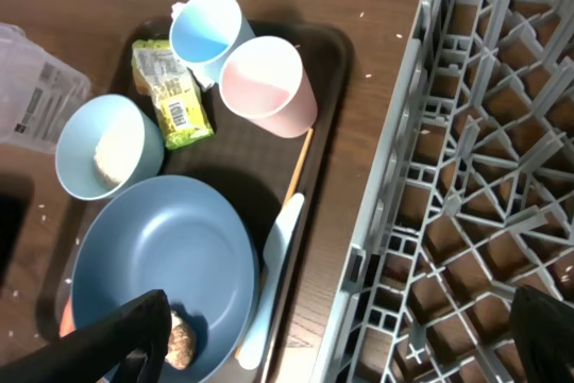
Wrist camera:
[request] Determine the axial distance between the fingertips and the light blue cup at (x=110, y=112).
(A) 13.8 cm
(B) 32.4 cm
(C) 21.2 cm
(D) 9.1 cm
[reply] B
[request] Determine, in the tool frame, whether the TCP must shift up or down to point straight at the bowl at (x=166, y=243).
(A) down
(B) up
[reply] A
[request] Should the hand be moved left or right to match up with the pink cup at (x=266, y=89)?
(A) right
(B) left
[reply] B
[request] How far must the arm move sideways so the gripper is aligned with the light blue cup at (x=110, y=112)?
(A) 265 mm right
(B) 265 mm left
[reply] B
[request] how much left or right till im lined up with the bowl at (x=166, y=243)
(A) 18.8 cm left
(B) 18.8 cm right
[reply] A
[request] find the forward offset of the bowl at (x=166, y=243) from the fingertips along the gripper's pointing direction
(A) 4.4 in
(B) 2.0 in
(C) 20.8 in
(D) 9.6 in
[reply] D
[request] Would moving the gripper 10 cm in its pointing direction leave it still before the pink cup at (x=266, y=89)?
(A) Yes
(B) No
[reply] A
